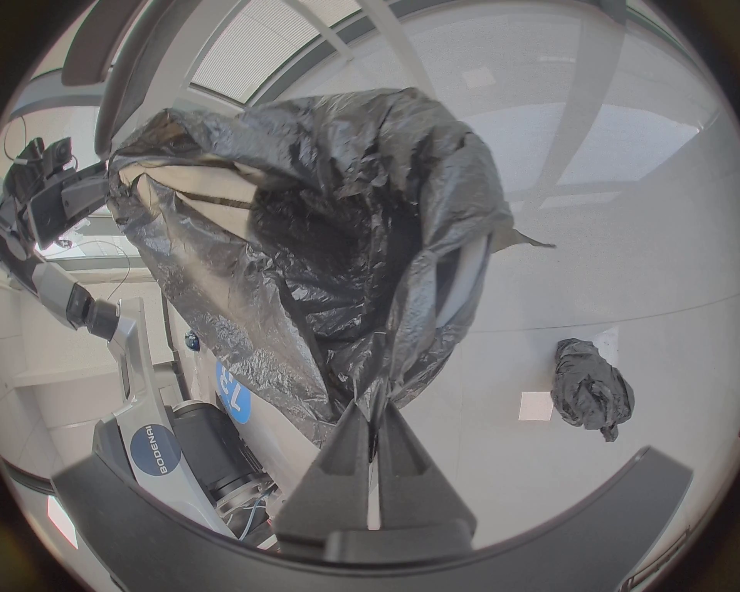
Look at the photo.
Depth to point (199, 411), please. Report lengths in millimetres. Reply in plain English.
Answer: Its depth is about 270 mm.
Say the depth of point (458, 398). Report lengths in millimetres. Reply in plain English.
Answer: I'd estimate 316 mm.
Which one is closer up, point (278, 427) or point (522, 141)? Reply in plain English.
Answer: It looks like point (278, 427) is nearer.
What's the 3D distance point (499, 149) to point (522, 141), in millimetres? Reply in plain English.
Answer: That's roughly 43 mm.
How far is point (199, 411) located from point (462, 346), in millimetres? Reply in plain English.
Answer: roughly 496 mm
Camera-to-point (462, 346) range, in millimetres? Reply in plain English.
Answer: That's 313 mm.
